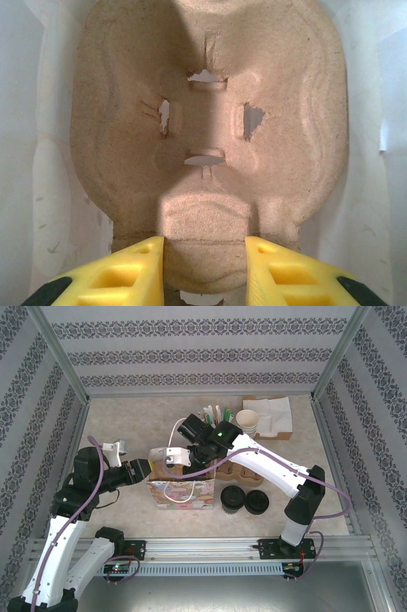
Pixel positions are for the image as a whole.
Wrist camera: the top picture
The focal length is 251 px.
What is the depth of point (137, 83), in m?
0.106
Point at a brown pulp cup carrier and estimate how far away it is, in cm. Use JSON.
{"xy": [210, 115], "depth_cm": 12.8}
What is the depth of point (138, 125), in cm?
10.8
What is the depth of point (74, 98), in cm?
8.7
